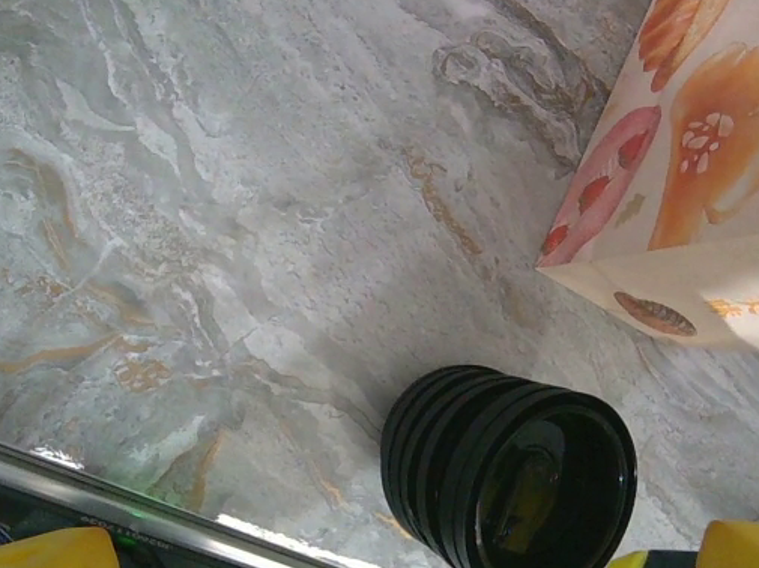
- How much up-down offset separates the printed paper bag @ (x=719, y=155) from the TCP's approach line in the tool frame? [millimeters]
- up: 36 mm
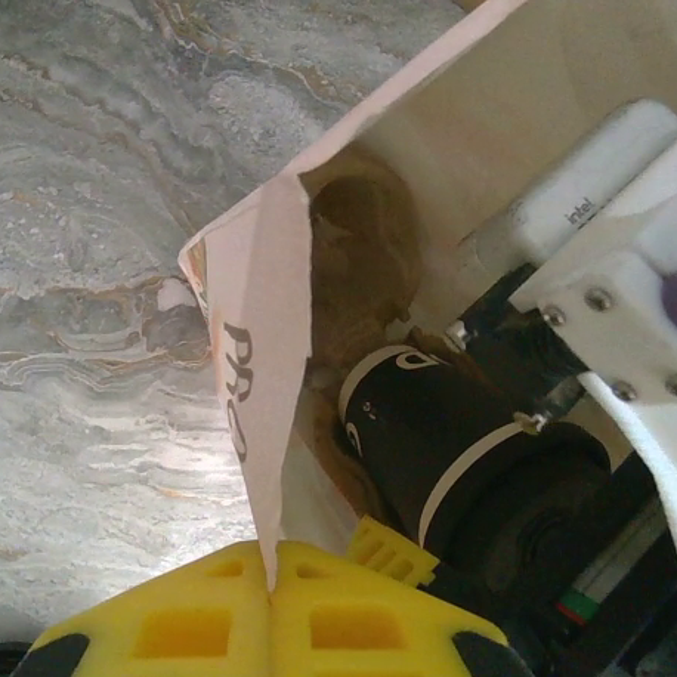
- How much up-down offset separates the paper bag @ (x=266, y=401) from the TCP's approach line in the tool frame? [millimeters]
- up: 31 mm
